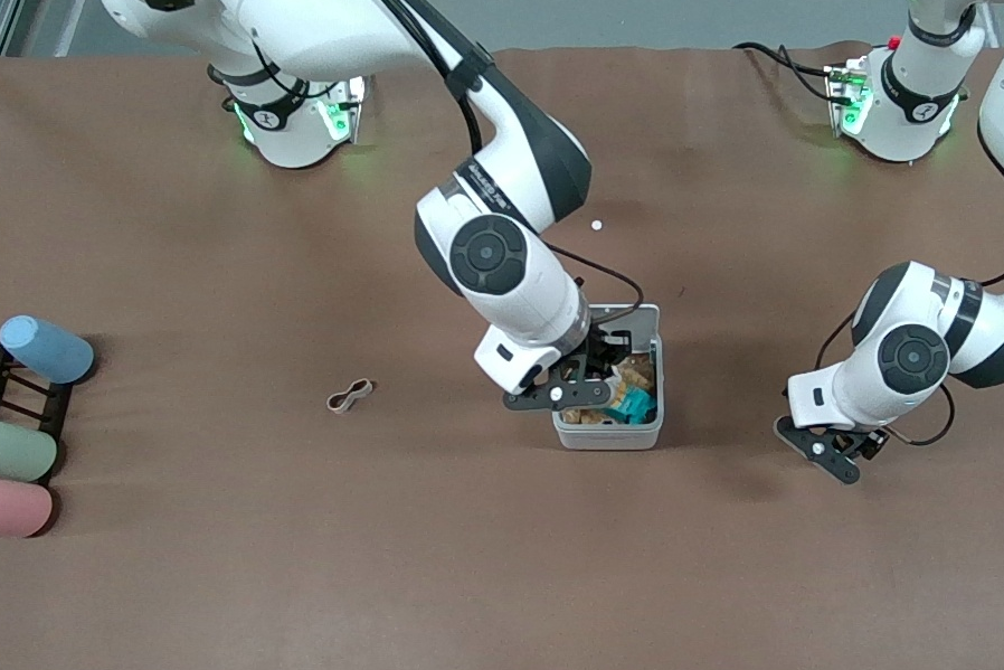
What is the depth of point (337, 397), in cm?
114.3
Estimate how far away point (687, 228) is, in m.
1.247
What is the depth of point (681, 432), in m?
1.112
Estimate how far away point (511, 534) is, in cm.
107.0
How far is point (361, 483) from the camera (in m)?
1.102
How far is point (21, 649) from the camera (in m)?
1.026
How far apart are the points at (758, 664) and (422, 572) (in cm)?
48.5
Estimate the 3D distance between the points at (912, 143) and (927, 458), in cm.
54.5
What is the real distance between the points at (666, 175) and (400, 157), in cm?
47.3
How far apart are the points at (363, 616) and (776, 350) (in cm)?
73.1
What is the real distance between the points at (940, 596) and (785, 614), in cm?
21.7
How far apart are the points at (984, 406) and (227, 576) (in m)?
1.150
